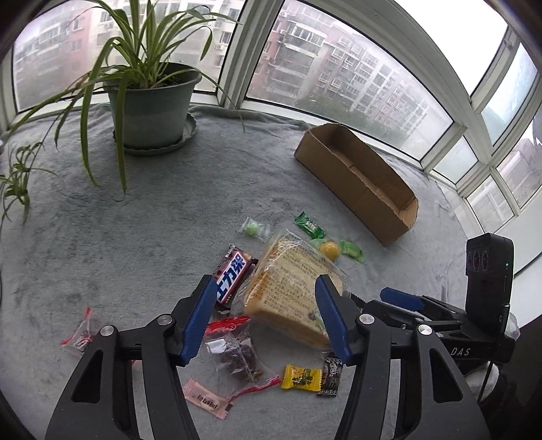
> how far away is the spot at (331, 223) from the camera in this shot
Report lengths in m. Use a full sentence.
The camera is separated from the spot at (331, 223) by 0.320 m.
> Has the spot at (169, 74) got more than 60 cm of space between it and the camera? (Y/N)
N.
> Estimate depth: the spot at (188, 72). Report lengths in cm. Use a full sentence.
The estimated depth of the spot at (188, 72) from the camera is 23.6 cm.
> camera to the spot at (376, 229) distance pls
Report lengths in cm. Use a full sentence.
The camera sees the spot at (376, 229) at a depth of 33.3 cm.
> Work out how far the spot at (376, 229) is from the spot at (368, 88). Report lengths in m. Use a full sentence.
The direct distance between the spot at (376, 229) and the spot at (368, 88) works out to 0.419 m.
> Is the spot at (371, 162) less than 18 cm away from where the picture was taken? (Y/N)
N.
